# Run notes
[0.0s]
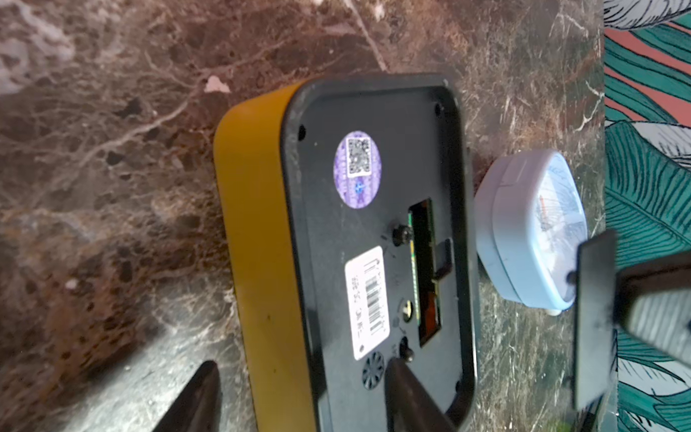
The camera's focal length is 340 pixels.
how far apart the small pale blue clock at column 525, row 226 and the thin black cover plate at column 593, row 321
0.118 metres.

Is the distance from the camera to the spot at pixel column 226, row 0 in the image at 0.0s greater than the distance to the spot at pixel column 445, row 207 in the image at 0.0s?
No.

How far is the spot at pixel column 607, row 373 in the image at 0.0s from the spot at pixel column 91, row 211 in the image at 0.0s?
0.163 metres.

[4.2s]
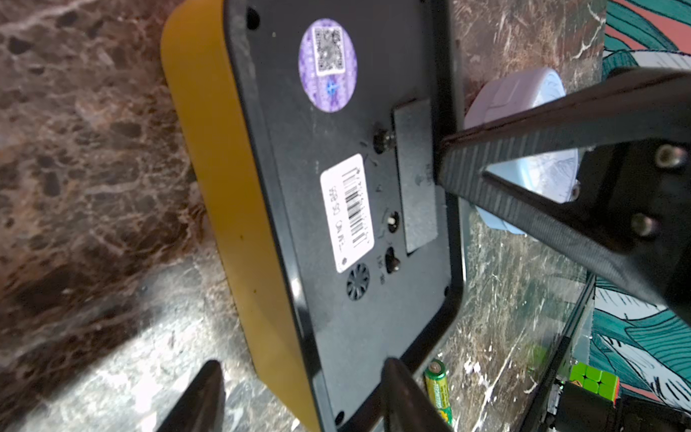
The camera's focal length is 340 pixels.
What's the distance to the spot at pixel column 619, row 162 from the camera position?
0.118 metres.

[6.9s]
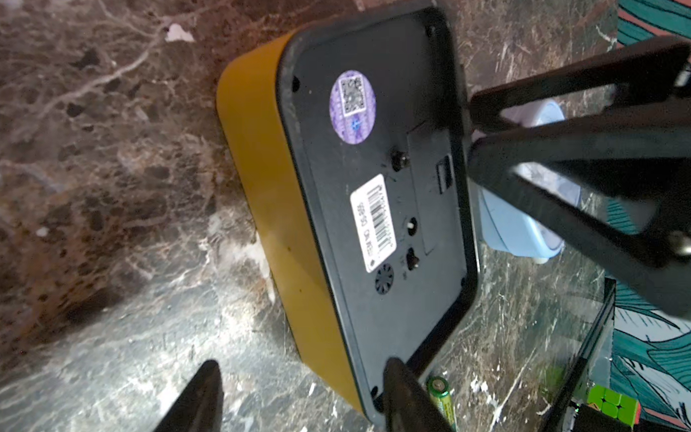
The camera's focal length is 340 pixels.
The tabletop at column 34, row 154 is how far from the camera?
0.082 metres.

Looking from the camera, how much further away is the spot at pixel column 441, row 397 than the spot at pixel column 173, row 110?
0.149 metres.

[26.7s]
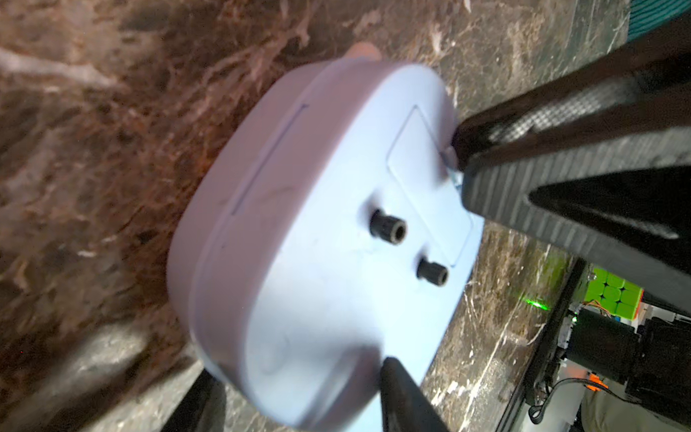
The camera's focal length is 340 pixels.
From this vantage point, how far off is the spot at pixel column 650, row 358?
0.396 metres.

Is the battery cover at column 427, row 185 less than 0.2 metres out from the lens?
Yes.

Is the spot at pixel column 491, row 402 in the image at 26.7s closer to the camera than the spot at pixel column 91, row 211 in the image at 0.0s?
No.

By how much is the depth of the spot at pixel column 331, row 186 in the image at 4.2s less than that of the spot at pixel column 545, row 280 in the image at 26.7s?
0.302 metres.

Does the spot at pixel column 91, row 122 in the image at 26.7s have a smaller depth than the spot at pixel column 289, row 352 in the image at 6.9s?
Yes.

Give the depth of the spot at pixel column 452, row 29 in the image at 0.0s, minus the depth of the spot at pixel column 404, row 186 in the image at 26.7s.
0.131 metres.

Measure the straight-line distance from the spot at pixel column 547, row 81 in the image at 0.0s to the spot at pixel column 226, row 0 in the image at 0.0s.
0.360 metres.

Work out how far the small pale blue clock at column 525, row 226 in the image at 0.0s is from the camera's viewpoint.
0.224 metres.

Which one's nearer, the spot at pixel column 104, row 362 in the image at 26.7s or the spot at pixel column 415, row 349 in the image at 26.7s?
The spot at pixel column 104, row 362 in the image at 26.7s.

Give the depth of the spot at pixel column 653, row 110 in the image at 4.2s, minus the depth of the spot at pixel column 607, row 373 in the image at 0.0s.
-0.022 metres.

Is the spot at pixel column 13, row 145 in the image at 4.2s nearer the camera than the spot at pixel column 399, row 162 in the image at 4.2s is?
Yes.

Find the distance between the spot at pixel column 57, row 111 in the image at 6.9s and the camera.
0.084 metres.

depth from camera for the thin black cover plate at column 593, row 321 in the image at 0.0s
0.114 metres.

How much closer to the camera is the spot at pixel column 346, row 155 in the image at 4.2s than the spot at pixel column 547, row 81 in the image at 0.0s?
0.264 metres.

